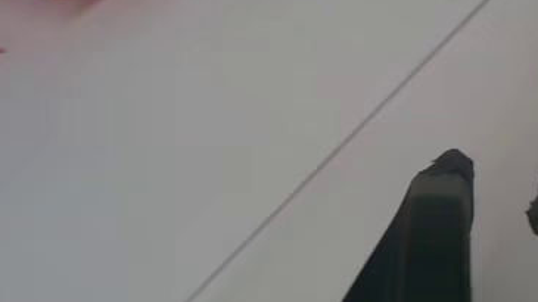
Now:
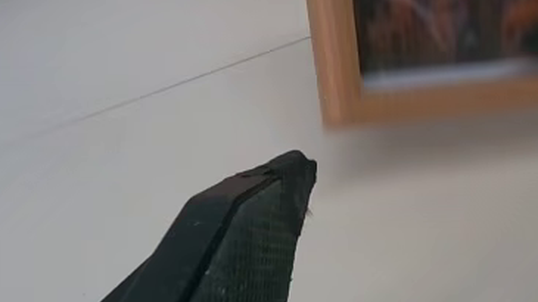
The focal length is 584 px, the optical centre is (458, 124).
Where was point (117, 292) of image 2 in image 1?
on the gripper
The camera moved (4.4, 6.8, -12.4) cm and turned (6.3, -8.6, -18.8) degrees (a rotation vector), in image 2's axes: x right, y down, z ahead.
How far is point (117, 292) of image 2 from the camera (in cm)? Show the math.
Match in image 1: it moves with the camera, so can't triangulate
Depth by eye: about 6.4 cm
